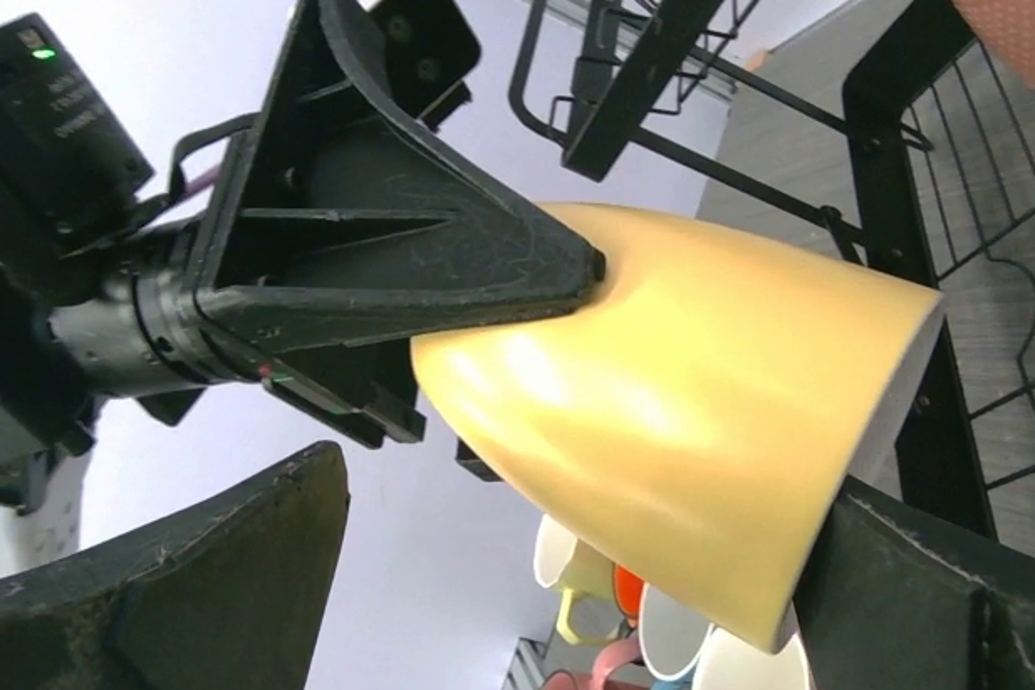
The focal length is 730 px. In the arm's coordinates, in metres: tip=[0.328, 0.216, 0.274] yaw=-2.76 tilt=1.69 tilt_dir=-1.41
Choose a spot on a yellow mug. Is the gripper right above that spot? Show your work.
Yellow mug: pixel (676, 410)
Where the gripper would land: right of the picture
Gap right in the picture ≈ 0.031 m (measured in the arm's xy plane; from this camera angle, the point appears left of the landing spot)
Gap up in the picture ≈ -0.014 m
Picture right, in the arm's axes = (cos(yaw), sin(yaw)) = (cos(-2.76), sin(-2.76)) = (-0.928, -0.372)
Picture up, in the arm's axes = (-sin(yaw), cos(yaw)) = (0.372, -0.928)
Move = gap right * picture right + gap up * picture up = 0.031 * (-0.928, -0.372) + (-0.014) * (0.372, -0.928) = (-0.034, 0.001) m
Target = tip + move = (0.328, 0.216) + (-0.034, 0.001) = (0.294, 0.217) m
Distance to move = sqrt((-0.034)^2 + 0.001^2) = 0.034 m
Lined up (within 0.02 m)? 0.034 >= 0.02, so no
